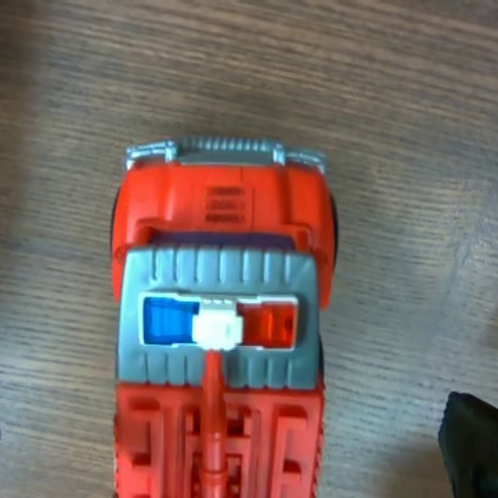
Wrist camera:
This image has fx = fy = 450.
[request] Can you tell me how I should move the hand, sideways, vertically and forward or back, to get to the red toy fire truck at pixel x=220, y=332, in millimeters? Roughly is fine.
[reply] 0 mm left; 20 mm up; 1 mm forward
